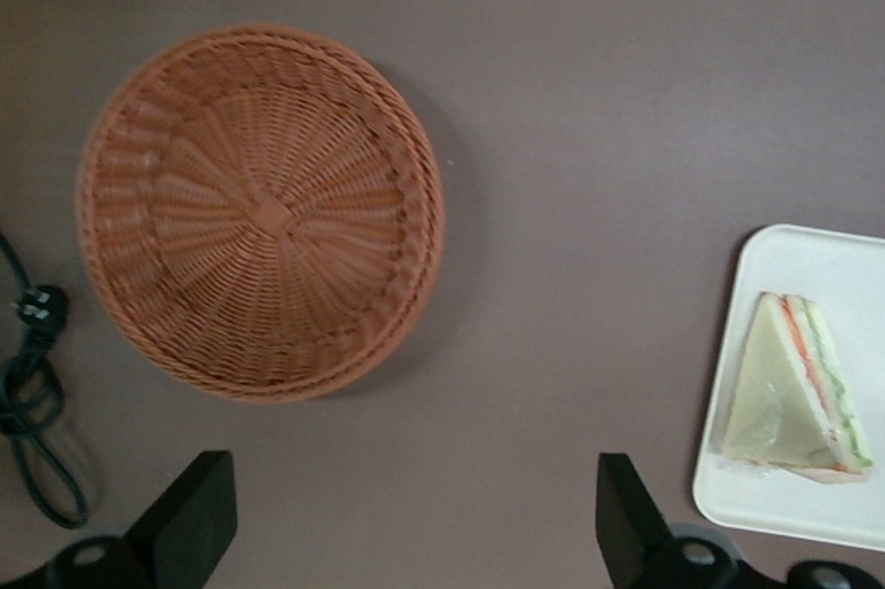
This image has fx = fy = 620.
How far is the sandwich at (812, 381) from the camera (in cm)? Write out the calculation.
Real size ~ 12.5 cm
Endpoints: (791, 471), (826, 328)
Size in the image = sqrt((826 - 791)**2 + (471 - 328)**2) = 147 px
Depth = focal length * real size / size in the image = 620 * 12.5 / 147 = 52.7 cm
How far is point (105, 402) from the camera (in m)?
0.559
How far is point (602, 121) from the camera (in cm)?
50.9
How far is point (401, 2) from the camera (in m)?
0.506
